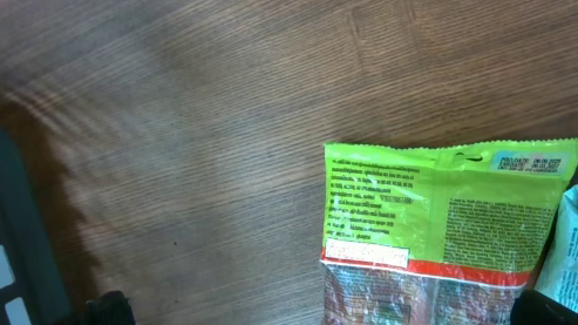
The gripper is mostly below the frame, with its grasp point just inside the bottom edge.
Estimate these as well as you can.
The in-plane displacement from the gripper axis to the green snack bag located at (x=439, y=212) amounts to 6.6 centimeters right and 4.3 centimeters down.
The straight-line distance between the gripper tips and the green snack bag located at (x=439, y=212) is 14.2 centimeters.
